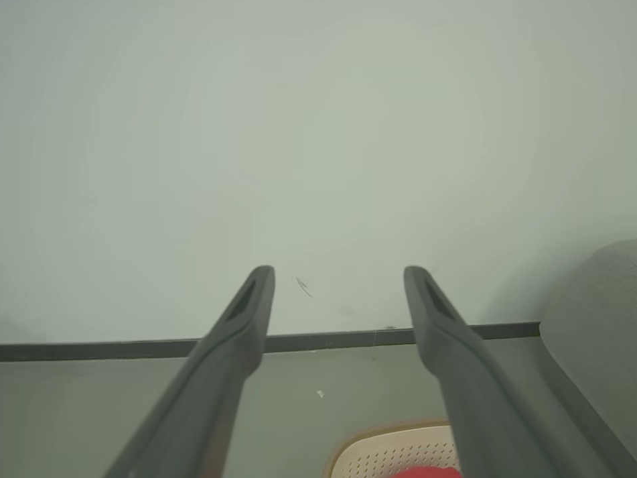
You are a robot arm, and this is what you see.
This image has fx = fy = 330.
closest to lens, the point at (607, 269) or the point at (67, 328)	the point at (607, 269)
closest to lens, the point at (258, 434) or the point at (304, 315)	the point at (258, 434)
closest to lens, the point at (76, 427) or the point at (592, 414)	the point at (592, 414)
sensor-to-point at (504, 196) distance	55.4 centimeters
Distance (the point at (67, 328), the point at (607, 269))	95.8 centimeters
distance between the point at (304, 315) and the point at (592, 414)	51.7 centimeters
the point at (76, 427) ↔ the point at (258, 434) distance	29.6 centimeters
